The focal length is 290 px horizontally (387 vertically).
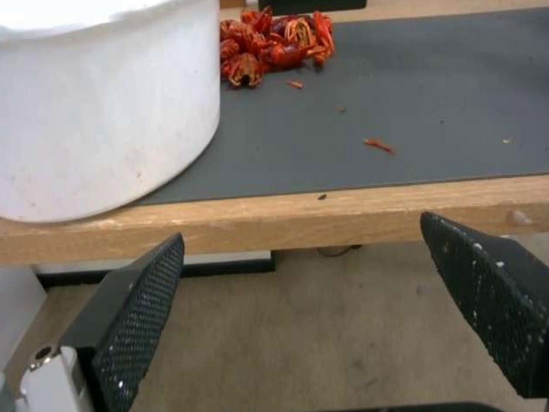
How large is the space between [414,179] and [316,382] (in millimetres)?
795

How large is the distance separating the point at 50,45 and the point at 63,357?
0.358 ft

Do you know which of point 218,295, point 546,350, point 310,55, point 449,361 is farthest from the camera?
point 218,295

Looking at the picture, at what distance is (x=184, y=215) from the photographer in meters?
0.186

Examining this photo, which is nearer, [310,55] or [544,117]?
[544,117]

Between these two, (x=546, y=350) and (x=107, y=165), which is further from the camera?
(x=107, y=165)

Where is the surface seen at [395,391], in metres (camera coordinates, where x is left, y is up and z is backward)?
(-0.364, -0.417, -0.841)

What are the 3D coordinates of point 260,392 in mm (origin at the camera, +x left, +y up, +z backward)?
(44, -425, -858)

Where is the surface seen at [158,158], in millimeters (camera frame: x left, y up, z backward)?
(76, 23, -187)

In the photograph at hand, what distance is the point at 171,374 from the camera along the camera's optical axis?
0.909 meters

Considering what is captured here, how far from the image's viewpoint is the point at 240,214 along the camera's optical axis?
0.600ft

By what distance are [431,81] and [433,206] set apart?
0.586 feet

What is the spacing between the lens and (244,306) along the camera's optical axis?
106.5cm

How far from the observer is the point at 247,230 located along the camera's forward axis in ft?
0.606

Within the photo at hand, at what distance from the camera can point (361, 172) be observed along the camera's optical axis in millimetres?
204

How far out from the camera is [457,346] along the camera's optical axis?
3.033ft

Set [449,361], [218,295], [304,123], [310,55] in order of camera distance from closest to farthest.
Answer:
[304,123]
[310,55]
[449,361]
[218,295]

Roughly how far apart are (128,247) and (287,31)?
310 millimetres

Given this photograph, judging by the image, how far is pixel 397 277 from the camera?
1114mm

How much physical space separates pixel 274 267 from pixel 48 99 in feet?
3.480

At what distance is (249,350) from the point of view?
37.32 inches

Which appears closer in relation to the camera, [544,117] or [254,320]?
[544,117]

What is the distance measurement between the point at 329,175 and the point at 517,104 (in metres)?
0.203
